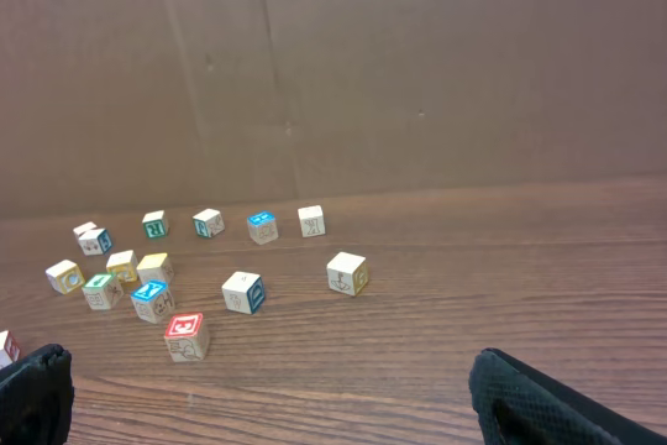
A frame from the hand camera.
> Planning a pinch grasp: is the teal-faced cube located at x=243, y=289 narrower than the 3 cm finger gap? Yes or no?
No
